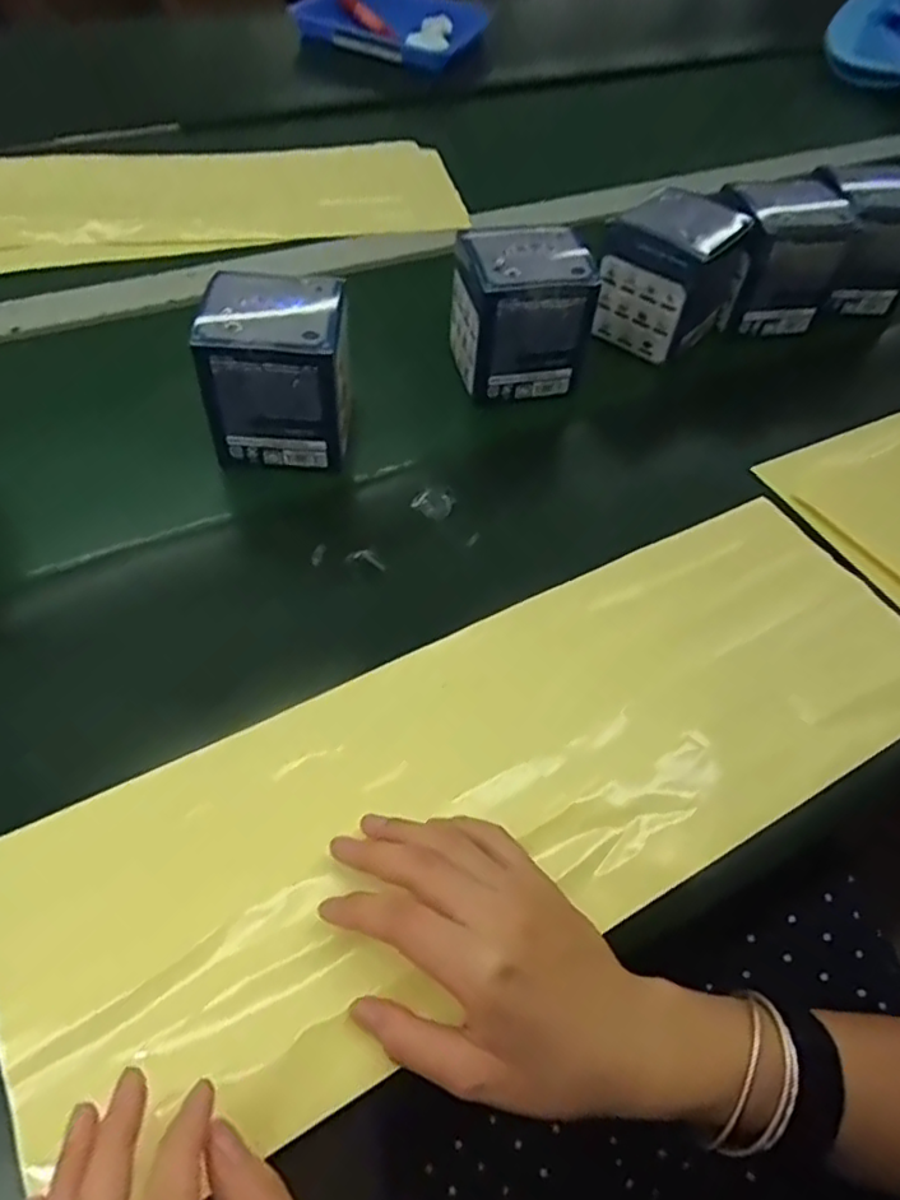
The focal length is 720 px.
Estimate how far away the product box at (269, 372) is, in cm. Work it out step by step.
Edge pixels: (269, 275), (269, 467)
Actual size ~ 12.2 cm
Size in pixels = 467 - 275 = 192 px
Distance = focal length * actual size / size in pixels = 720 * 12.2 / 192 = 45.8 cm
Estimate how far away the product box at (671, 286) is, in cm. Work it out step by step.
Edge pixels: (697, 193), (629, 353)
Actual size ~ 13.5 cm
Size in pixels = sqrt((697 - 629)**2 + (353 - 193)**2) = 174 px
Distance = focal length * actual size / size in pixels = 720 * 13.5 / 174 = 55.9 cm
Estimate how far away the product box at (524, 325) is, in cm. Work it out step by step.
Edge pixels: (524, 226), (524, 400)
Actual size ~ 12.5 cm
Size in pixels = 400 - 226 = 174 px
Distance = focal length * actual size / size in pixels = 720 * 12.5 / 174 = 51.7 cm
